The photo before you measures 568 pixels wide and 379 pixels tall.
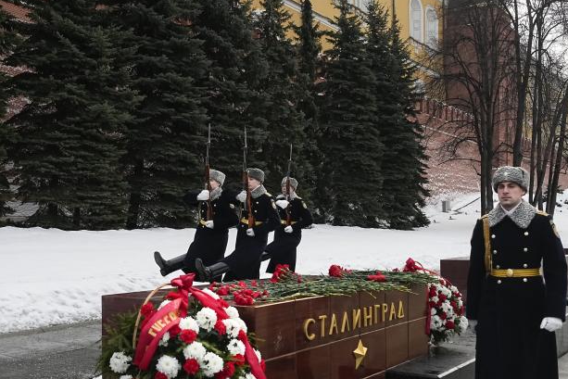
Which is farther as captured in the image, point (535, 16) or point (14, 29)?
point (535, 16)

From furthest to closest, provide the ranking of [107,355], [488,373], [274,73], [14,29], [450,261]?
[274,73], [14,29], [450,261], [488,373], [107,355]

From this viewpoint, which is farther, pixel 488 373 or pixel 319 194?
pixel 319 194

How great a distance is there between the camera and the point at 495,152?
27812 mm

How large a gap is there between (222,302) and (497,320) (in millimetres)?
1653

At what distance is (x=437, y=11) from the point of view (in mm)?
32136

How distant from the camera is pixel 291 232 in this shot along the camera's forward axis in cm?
905

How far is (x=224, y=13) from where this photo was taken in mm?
18779

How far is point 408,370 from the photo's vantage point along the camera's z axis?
171 inches

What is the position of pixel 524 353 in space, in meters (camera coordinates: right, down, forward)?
(1.38, 0.94, 3.68)

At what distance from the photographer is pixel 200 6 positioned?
17802mm

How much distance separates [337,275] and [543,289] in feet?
4.82

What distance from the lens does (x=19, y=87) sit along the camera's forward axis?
14345mm

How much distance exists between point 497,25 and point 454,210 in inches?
600

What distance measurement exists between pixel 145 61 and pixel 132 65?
1.19 ft

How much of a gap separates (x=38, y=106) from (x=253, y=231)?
8709mm

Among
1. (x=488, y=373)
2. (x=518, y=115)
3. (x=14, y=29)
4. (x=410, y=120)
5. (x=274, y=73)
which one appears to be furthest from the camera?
(x=410, y=120)

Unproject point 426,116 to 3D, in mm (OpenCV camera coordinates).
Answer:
(8746, -4483, 39434)

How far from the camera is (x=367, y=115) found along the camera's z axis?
24.9 m

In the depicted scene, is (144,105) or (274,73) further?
(274,73)

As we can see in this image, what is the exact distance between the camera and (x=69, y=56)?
14591 mm

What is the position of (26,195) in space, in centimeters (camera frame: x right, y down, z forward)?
(-559, 14, 1437)

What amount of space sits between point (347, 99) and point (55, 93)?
13.2m
